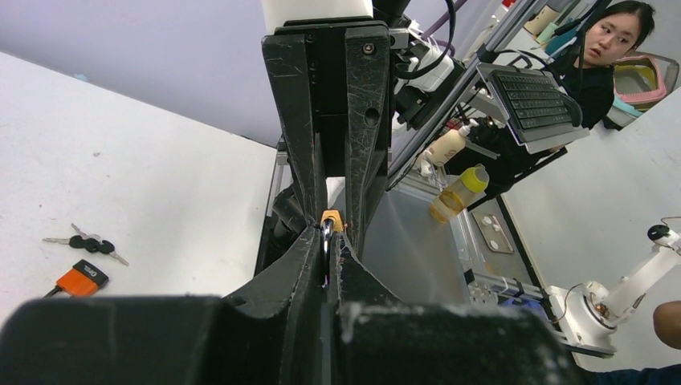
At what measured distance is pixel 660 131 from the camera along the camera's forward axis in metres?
1.96

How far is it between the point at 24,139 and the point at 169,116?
249mm

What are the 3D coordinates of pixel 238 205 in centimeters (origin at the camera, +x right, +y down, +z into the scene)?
(-19.6, 1.8, 68.4)

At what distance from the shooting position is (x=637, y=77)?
2228mm

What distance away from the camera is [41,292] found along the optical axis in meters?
0.45

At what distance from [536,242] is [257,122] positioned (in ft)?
7.63

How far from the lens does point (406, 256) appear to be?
2.656ft

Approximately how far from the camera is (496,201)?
2.87 meters

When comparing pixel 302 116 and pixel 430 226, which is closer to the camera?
pixel 302 116

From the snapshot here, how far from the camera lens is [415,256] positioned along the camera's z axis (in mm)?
824

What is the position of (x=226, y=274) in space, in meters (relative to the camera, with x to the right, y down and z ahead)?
(-0.188, 0.131, 0.584)

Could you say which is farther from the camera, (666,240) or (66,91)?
(666,240)

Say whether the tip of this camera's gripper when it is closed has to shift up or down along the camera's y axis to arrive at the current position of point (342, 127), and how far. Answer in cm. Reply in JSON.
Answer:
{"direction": "up", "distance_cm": 5.8}

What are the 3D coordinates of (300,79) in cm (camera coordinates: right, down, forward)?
(-1.9, -6.0, 17.8)

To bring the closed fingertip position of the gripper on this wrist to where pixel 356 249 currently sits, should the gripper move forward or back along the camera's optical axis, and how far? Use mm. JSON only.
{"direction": "forward", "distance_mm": 30}

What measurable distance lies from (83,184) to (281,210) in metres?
0.33

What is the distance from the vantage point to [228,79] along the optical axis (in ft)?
2.50

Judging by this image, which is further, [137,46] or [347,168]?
[137,46]

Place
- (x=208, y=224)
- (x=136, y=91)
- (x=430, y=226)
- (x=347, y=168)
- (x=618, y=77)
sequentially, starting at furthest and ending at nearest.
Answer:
1. (x=618, y=77)
2. (x=430, y=226)
3. (x=136, y=91)
4. (x=208, y=224)
5. (x=347, y=168)

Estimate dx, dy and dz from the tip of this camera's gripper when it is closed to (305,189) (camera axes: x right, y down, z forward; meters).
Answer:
(-0.012, -0.021, 0.034)

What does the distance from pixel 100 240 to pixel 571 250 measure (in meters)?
2.52

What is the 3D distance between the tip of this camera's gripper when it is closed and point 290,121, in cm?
7.0

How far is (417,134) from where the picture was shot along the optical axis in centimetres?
80.2

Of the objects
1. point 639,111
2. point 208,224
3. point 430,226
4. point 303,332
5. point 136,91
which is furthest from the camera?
point 639,111

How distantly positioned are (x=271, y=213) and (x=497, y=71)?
0.51 metres

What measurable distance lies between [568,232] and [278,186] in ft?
7.32

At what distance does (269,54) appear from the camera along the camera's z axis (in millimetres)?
174
